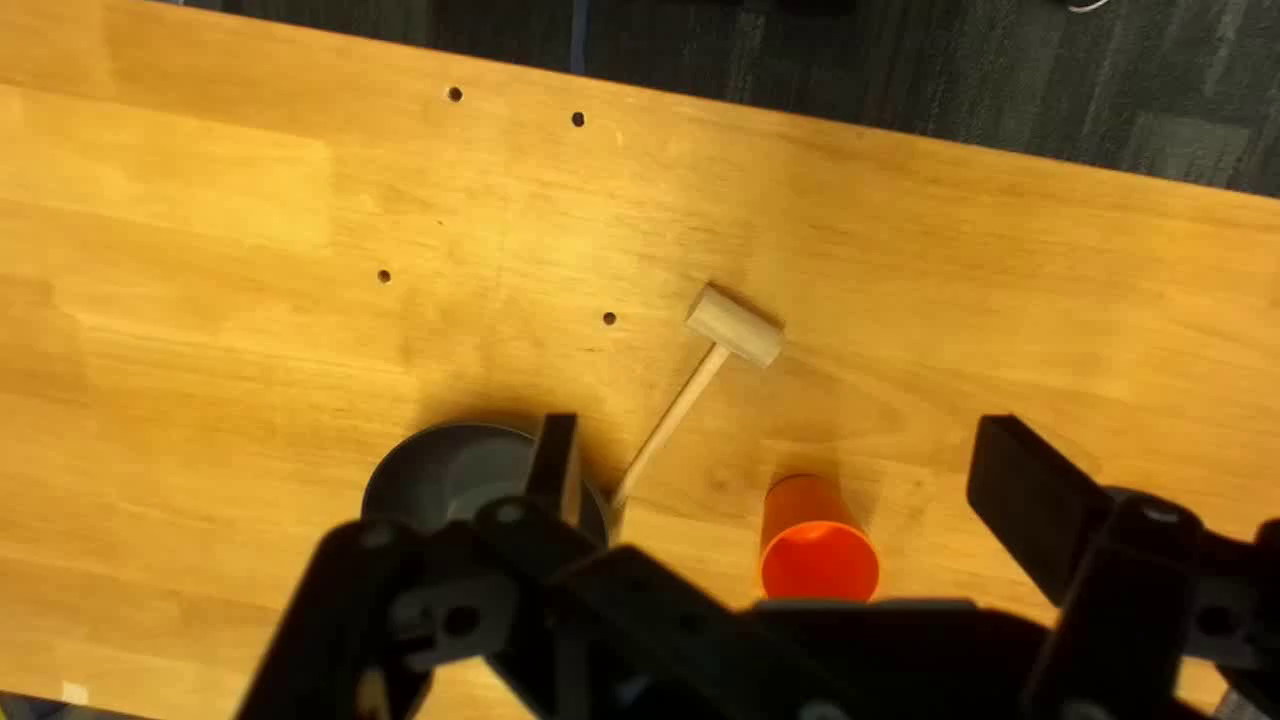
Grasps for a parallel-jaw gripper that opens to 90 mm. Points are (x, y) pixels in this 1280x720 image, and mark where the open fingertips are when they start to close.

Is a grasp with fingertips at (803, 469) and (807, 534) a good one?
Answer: Yes

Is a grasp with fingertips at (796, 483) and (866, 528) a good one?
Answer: No

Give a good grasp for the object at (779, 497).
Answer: [[744, 520], [873, 509]]

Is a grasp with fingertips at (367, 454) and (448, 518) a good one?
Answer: Yes

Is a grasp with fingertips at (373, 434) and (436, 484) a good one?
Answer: Yes

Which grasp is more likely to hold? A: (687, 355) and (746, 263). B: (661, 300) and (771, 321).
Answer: A

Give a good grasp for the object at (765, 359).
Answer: [[676, 326], [791, 320]]

